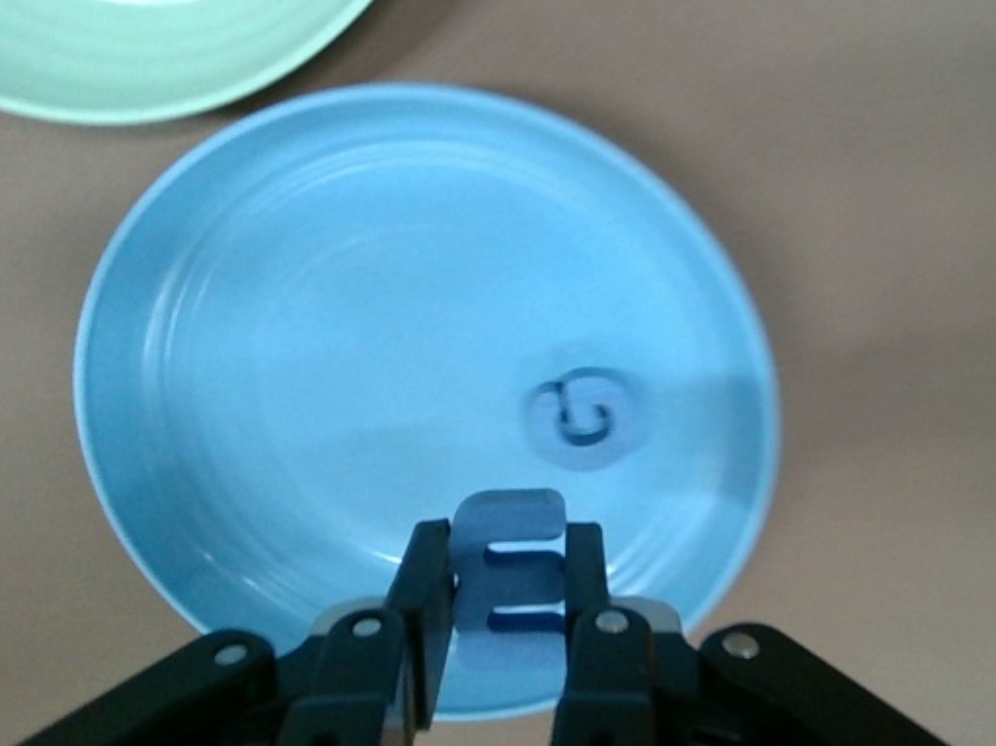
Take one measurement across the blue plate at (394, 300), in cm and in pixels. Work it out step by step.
Real size ≈ 20.3 cm
Opposite edges: (74, 383), (765, 341)
Size in the image = √((765 − 74)² + (383 − 341)²) = 692 px
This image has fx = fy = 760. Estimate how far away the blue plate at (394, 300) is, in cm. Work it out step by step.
Depth = focal length × real size / size in the image = 760 × 20.3 / 692 = 22.3 cm
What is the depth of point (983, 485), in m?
0.25
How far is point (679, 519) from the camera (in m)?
0.24
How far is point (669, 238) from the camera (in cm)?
21.7
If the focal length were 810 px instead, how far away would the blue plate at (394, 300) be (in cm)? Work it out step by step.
Depth = focal length × real size / size in the image = 810 × 20.3 / 692 = 23.8 cm
